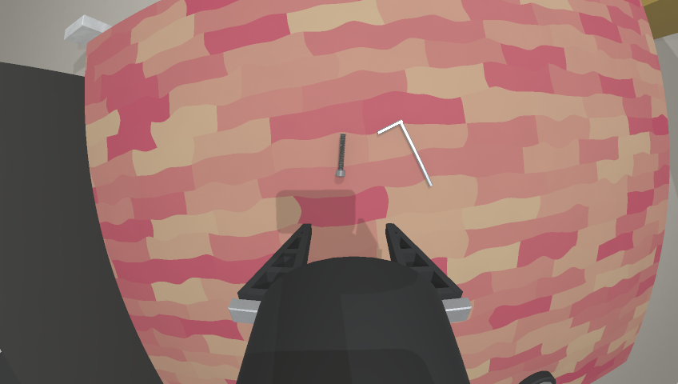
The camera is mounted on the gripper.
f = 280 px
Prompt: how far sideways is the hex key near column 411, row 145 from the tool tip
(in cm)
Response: 6.4 centimeters to the right or so.

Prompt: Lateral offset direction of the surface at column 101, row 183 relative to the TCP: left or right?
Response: Left!

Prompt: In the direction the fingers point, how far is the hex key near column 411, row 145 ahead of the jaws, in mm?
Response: 135 millimeters or so.

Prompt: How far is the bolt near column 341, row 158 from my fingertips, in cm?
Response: 13.1 centimeters.

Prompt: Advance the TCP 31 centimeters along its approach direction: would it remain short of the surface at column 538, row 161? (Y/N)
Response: N

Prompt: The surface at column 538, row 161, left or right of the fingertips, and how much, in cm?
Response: 22.1 centimeters to the right or so.

